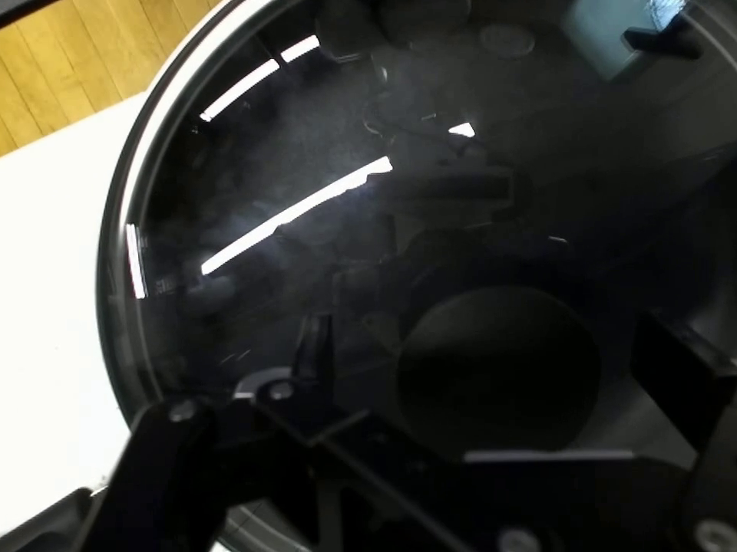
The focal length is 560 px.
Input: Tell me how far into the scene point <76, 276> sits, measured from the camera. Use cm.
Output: 27.6 cm
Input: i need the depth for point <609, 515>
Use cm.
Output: 8.0 cm
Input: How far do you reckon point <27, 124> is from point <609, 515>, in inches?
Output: 51.3 in
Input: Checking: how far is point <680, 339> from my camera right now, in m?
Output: 0.133 m
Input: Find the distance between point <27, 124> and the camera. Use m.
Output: 1.120 m
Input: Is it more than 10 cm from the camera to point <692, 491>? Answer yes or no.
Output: No
